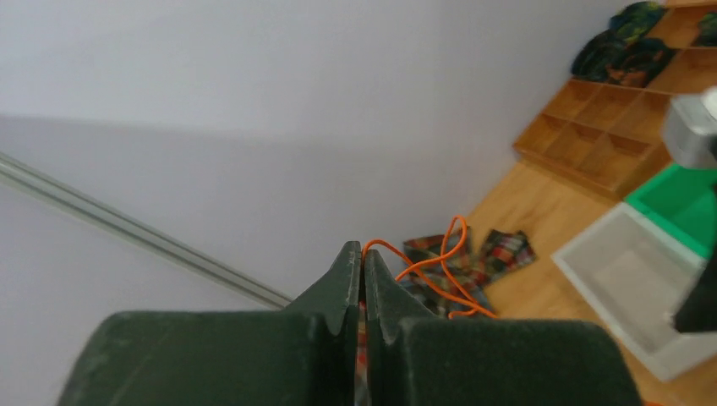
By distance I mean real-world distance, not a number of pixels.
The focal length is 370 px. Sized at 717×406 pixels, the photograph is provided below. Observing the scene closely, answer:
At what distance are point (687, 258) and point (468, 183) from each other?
0.438 meters

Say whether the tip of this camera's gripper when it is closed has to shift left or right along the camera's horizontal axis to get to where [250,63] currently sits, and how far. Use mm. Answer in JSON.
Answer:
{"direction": "left", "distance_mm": 188}

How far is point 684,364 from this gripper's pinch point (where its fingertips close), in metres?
0.448

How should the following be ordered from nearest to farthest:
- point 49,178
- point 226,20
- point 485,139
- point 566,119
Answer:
point 226,20, point 49,178, point 566,119, point 485,139

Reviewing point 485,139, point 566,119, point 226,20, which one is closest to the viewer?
point 226,20

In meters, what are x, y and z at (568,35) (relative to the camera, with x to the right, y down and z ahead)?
(0.398, -0.334, 0.706)

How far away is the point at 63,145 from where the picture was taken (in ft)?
1.925

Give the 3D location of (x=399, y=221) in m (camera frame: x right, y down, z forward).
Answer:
(0.076, 0.032, 0.805)

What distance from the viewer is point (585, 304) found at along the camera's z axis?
1.749 ft

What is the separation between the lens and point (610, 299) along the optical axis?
508 mm

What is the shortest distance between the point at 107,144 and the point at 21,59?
15.1 centimetres

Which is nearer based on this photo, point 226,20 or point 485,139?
point 226,20

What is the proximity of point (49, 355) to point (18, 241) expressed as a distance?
0.882ft

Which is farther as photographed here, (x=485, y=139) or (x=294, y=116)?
(x=485, y=139)

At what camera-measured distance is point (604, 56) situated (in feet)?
2.228

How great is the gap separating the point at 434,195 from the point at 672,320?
0.541 metres

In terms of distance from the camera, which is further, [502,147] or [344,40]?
[502,147]

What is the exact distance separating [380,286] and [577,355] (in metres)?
0.068

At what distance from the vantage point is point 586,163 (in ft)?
2.030

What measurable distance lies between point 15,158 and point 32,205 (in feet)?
0.260

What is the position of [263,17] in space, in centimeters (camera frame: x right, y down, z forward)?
(-16.1, -30.0, 57.4)

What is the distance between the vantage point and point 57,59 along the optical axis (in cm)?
53.5

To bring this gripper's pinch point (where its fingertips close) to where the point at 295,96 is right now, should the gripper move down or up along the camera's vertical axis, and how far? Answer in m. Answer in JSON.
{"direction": "up", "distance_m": 0.212}

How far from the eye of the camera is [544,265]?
61.8cm

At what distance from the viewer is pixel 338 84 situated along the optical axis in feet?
2.128

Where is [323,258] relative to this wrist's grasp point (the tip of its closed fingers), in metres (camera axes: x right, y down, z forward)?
(-0.091, 0.095, 0.654)

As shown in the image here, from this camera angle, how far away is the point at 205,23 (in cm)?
55.9
